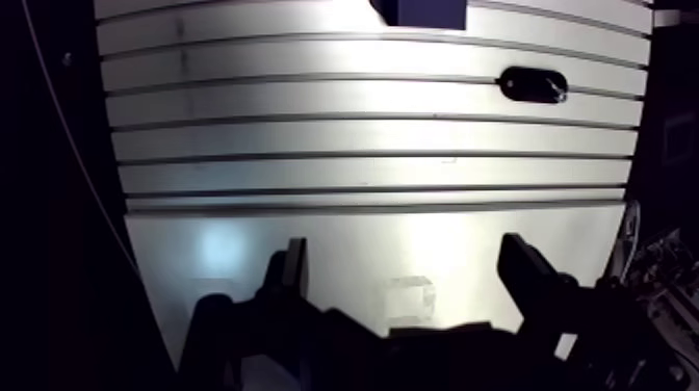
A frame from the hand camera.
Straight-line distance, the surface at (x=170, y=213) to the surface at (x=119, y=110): 16.2 cm.
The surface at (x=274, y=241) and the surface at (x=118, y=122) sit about 27.7 cm from each other.
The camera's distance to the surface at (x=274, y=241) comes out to 55.6 cm.
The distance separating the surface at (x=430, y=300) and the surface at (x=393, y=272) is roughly 8.5 cm.
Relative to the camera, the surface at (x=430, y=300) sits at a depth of 60.5 cm.
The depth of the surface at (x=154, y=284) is 57.1 cm.
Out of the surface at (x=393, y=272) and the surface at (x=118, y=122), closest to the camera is the surface at (x=118, y=122).
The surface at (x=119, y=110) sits 47.1 cm from the camera.
